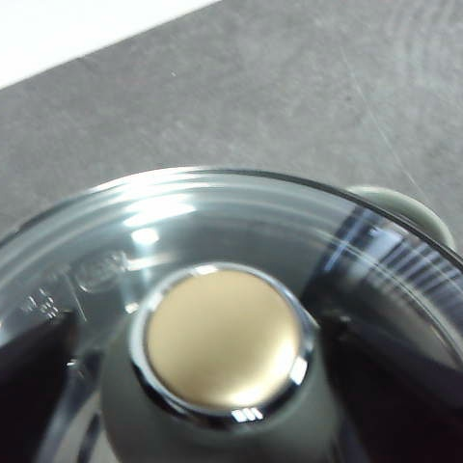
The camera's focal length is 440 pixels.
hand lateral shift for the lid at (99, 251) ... 1.9 in left
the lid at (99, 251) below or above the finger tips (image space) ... above
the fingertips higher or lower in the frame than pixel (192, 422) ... higher
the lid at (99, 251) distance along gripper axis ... 3.3 in
